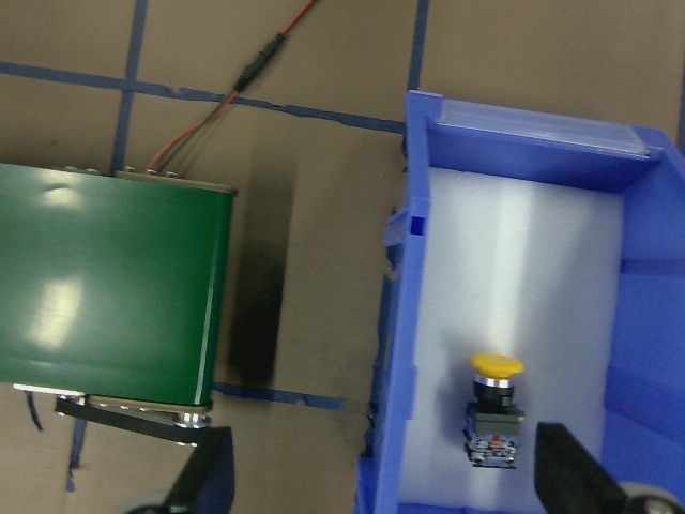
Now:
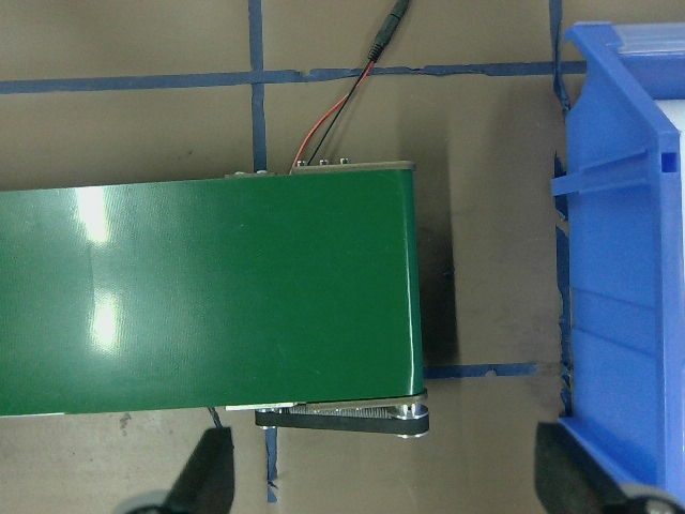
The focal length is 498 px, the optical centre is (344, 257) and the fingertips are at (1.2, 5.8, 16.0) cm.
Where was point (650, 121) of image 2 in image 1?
[411, 186]
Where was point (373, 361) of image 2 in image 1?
[163, 366]
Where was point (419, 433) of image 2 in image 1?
[194, 442]
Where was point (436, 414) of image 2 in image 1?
[242, 433]
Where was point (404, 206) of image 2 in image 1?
[218, 225]
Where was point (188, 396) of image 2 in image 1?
out of view
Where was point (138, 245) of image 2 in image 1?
out of view
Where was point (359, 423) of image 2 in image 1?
[142, 424]
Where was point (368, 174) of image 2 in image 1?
[188, 190]
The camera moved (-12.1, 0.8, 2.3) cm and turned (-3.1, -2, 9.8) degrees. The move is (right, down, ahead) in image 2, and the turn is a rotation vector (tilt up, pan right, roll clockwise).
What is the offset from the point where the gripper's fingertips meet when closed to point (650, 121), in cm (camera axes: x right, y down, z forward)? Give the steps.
Same point in image 1: (411, 186)
Lens distortion: small
Without the rotation = (411, 186) rotated by (3.1, 2, -9.8) degrees = (414, 146)
Shift in x = 414 - 650 = -236 px
Pixels from centre = 414 - 344 = 70 px
Depth = (focal length * move right - pixels from centre * move ahead) / shift = (498 * (-12.1) - 70 * 2.3) / (-236) = (-6025.8 - 161) / (-236) = -6186.8 / (-236) = 26.2 cm
Right of the camera = (x - centre x) * depth / focal length = (650 - 344) * 26.2 / 498 = 16.1 cm
Down from the camera = (y - centre y) * depth / focal length = (121 - 257) * 26.2 / 498 = -7.2 cm
From the fingertips = (right, down, depth) - fingertips = (16.1, -7.2, 26.2) - (1.2, 5.8, 16.0) = (14.9, -13.0, 10.2) cm
If I closed now, would that point be between the fingertips? no
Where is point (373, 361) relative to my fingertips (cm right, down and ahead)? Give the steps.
Same point in image 1: (163, 366)
Lens distortion: small
Without the rotation = (163, 366) rotated by (3.1, 2, -9.8) degrees = (203, 364)
Shift in x = 203 - 373 = -170 px
Pixels from centre = 203 - 344 = -141 px
Depth = (focal length * move right - pixels from centre * move ahead) / shift = (498 * (-12.1) - (-141) * 2.3) / (-170) = (-6025.8 - (-324.3)) / (-170) = -5701.5 / (-170) = 33.5 cm
Right of the camera = (x - centre x) * depth / focal length = (373 - 344) * 33.5 / 498 = 2.0 cm
Down from the camera = (y - centre y) * depth / focal length = (361 - 257) * 33.5 / 498 = 7.0 cm
From the fingertips = (right, down, depth) - fingertips = (2.0, 7.0, 33.5) - (1.2, 5.8, 16.0) = (0.8, 1.2, 17.5) cm
If I closed now, would that point be between the fingertips? no
